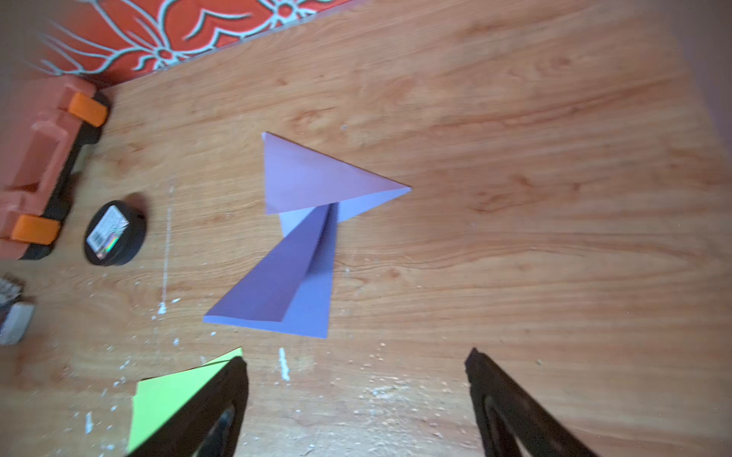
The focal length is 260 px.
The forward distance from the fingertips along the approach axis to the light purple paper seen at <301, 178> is 20.1 cm.
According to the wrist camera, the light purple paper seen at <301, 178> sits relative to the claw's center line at 0.6 cm up.
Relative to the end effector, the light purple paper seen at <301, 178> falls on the left.
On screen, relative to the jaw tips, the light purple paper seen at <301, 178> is higher.
